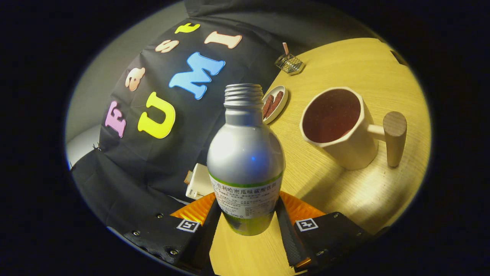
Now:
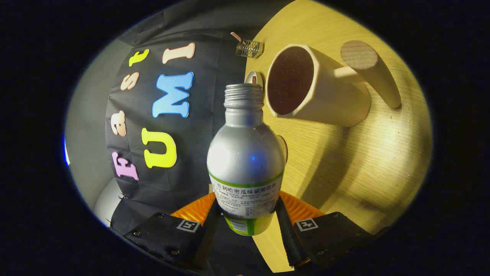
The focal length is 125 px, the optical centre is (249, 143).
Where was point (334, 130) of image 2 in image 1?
[335, 168]
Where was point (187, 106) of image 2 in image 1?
[204, 90]
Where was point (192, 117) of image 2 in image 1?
[203, 102]
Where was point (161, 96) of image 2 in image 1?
[186, 71]
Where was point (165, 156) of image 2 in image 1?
[160, 126]
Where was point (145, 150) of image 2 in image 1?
[144, 112]
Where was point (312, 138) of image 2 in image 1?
[312, 168]
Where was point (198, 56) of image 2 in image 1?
[238, 50]
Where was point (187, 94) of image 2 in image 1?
[209, 79]
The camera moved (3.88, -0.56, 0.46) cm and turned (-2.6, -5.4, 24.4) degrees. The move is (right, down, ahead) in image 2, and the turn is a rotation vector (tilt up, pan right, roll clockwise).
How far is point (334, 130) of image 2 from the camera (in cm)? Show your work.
Match in image 1: (335, 168)
Lens distortion: too large to triangulate
Depth by eye ≈ 14.7 cm
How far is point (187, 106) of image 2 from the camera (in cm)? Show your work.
Match in image 1: (204, 90)
Lens distortion: too large to triangulate
Depth by eye ≈ 65.8 cm
